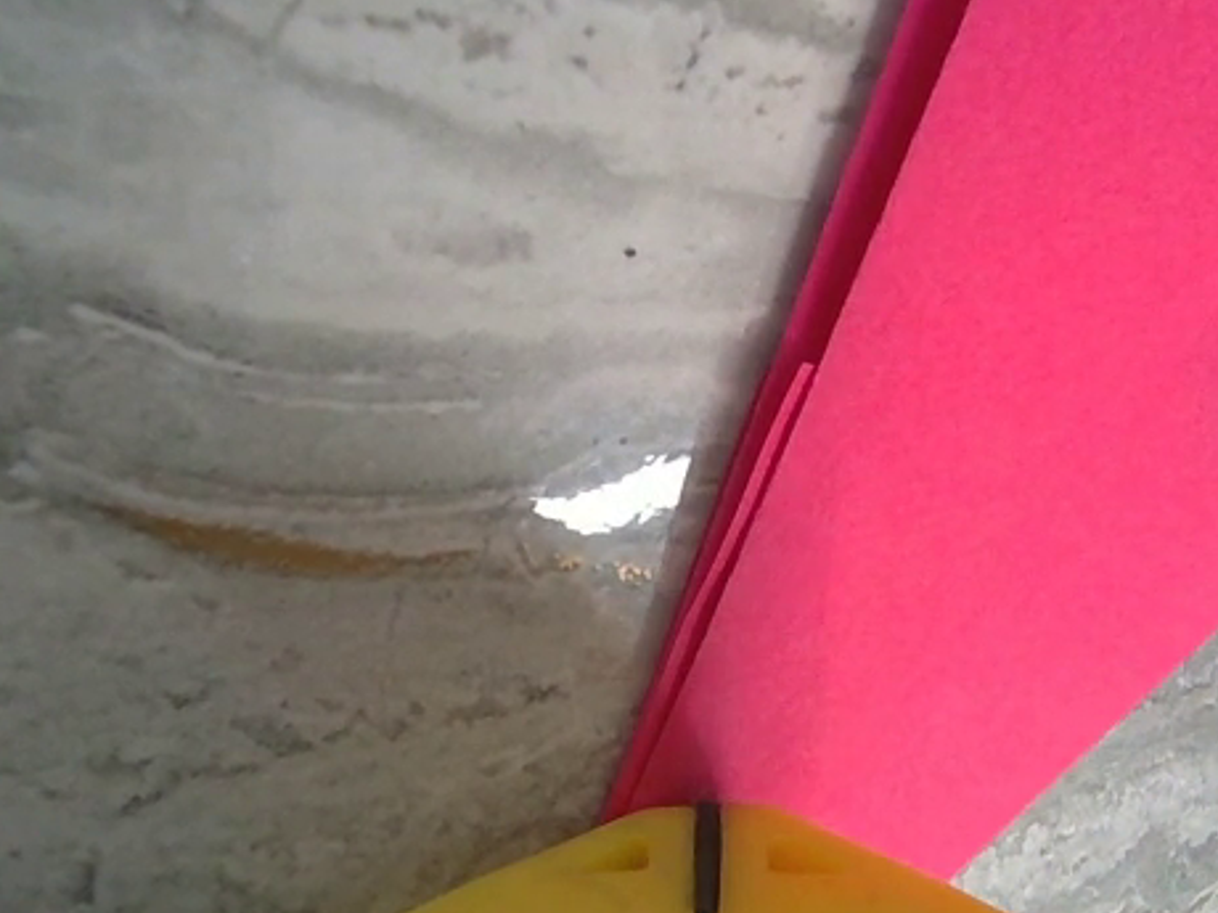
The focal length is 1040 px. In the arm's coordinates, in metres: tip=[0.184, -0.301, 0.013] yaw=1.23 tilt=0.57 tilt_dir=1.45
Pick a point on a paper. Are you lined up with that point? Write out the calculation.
Paper: pixel (1214, 120)
Spot straight below the gripper: (690, 854)
Offset right in the picture ~ 0.056 m
Offset up in the picture ~ 0.063 m
Picture right, in the arm's axes = (cos(yaw), sin(yaw)) = (cos(1.23), sin(1.23)) = (0.334, 0.942)
Picture up, in the arm's axes = (-sin(yaw), cos(yaw)) = (-0.942, 0.334)
Move = offset right * picture right + offset up * picture up = 0.056 * (0.334, 0.942) + 0.063 * (-0.942, 0.334) = (-0.041, 0.074) m
Target = tip + move = (0.184, -0.301) + (-0.041, 0.074) = (0.143, -0.227) m
Length of the move = sqrt((-0.041)**2 + 0.074**2) = 0.085 m
Lined up (within 0.02 m)? 0.085 >= 0.02, so no
